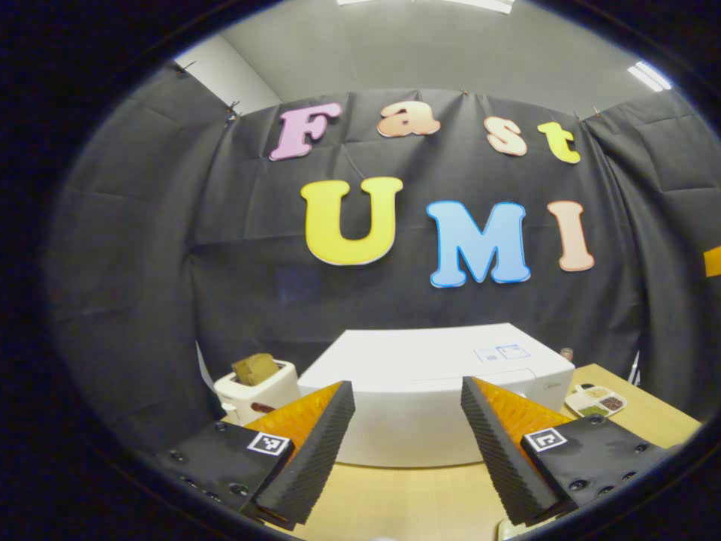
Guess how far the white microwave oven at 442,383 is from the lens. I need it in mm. Roughly 284 millimeters
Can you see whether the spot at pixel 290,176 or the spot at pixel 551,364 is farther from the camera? The spot at pixel 290,176
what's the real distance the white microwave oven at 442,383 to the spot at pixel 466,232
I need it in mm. Roughly 584 millimeters
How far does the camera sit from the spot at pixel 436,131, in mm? Roughly 766 millimeters
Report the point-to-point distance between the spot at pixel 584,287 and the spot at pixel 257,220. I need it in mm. Roughly 1251 millimeters
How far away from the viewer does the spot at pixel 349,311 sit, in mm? Roughly 740 millimeters
